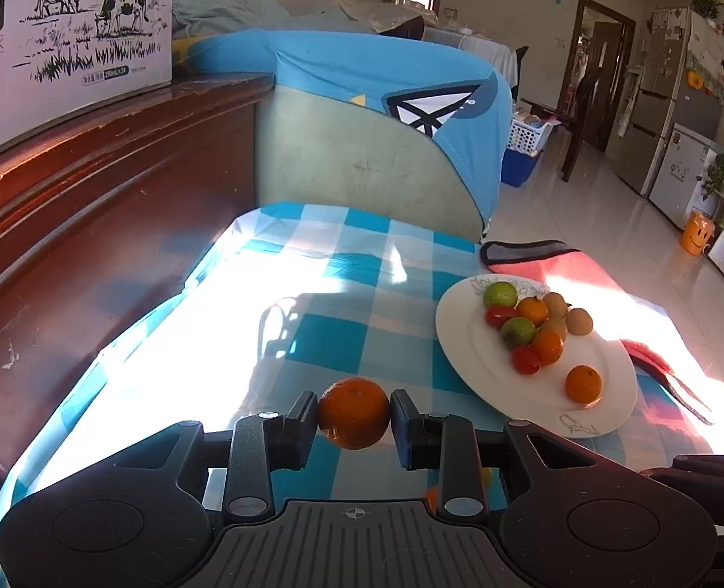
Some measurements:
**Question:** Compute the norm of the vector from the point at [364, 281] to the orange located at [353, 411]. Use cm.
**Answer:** 23.5

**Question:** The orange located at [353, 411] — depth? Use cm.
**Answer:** 13.1

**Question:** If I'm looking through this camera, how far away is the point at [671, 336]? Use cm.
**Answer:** 35.8

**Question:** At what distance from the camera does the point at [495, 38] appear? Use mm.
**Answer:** 3449

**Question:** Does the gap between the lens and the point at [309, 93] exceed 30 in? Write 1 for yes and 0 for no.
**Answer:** 0

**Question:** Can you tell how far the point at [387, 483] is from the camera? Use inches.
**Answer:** 7.8

